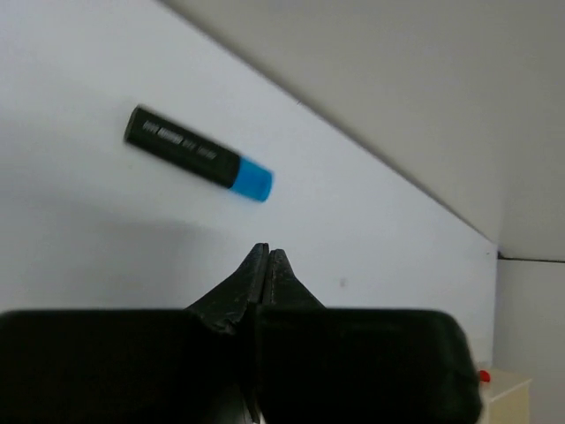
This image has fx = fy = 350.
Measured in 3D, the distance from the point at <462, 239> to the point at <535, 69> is 42.0 centimeters.
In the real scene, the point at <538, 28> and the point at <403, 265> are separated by 29.9 centimeters, point to point.
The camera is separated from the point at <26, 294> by 16.6 centimeters.
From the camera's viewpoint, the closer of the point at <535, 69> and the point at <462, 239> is the point at <535, 69>.
